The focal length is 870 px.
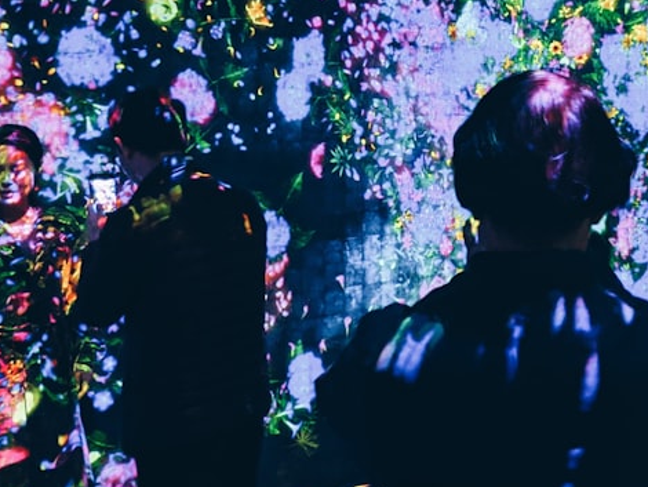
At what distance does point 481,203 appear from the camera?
3.36ft

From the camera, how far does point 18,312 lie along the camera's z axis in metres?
2.99

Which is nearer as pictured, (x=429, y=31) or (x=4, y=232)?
(x=4, y=232)

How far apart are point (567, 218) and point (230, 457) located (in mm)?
1567

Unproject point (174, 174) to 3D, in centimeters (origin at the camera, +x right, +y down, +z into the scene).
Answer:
(-38, -18, 231)

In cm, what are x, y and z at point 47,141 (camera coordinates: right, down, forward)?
(-97, -37, 323)

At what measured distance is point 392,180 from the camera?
4134 mm

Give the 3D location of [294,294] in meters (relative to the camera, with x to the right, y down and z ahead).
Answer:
(-0.12, 0.21, 3.87)

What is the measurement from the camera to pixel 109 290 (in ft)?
7.46

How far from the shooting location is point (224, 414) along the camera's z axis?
2.30m

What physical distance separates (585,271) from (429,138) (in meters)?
3.29

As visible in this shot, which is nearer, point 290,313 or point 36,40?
point 36,40

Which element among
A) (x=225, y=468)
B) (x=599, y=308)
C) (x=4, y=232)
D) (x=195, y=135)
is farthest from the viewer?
(x=195, y=135)

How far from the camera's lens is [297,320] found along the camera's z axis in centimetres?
389

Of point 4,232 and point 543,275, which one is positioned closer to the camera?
point 543,275

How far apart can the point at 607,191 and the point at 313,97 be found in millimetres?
2891

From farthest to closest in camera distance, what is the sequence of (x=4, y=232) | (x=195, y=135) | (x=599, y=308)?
(x=195, y=135) > (x=4, y=232) > (x=599, y=308)

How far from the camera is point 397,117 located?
410cm

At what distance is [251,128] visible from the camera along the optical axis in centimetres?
369

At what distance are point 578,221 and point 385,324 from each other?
0.26m

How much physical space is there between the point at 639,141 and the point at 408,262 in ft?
4.18

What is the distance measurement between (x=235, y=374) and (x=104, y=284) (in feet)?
1.30

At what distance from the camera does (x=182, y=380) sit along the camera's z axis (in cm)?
226
